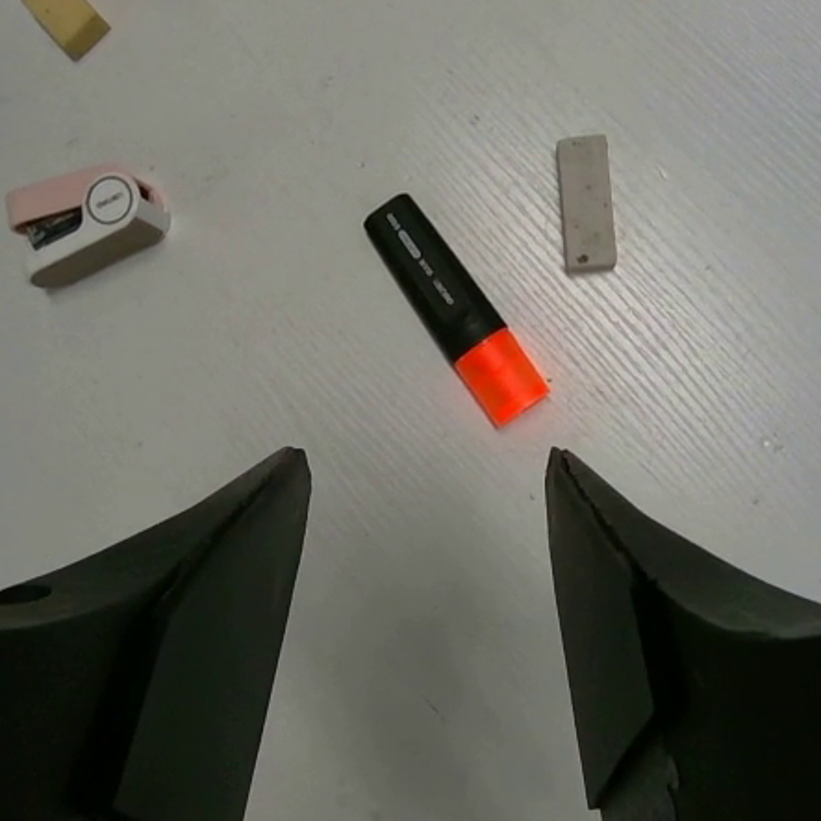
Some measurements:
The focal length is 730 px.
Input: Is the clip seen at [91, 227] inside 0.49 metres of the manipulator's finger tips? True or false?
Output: true
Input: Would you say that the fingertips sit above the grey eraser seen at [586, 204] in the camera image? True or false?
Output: False.
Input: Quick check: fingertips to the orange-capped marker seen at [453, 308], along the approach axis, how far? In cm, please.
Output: About 13.0 centimetres along the axis.
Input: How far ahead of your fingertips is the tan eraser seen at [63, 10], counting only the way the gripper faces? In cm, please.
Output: 25.6 centimetres more.
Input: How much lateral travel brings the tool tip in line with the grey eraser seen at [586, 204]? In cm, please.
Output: 5.8 centimetres right, more or less.
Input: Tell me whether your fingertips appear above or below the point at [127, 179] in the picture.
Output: The fingertips appear below the point at [127, 179] in the picture.
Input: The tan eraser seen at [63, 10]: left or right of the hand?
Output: Left, judging by the image.
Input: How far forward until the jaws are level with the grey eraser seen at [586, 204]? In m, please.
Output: 0.164 metres ahead.
